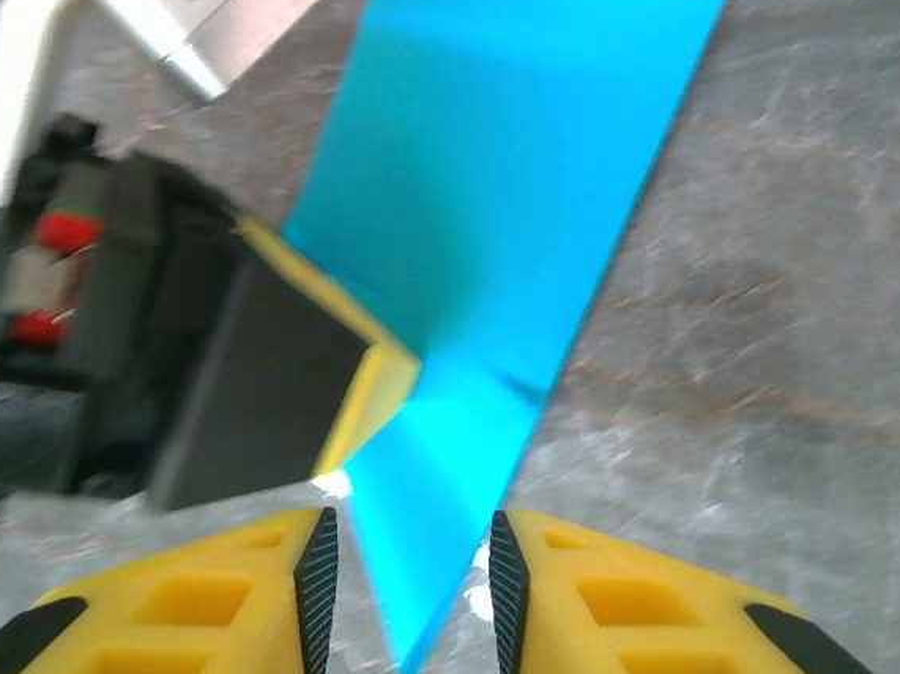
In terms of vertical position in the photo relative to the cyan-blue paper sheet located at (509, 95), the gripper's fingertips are further down.
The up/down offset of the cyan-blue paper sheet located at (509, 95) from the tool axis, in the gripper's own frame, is 2.0 inches up.
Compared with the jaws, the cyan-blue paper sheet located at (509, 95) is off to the right.
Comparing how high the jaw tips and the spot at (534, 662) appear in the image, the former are higher.
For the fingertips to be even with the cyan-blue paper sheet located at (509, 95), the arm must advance 3.9 inches.
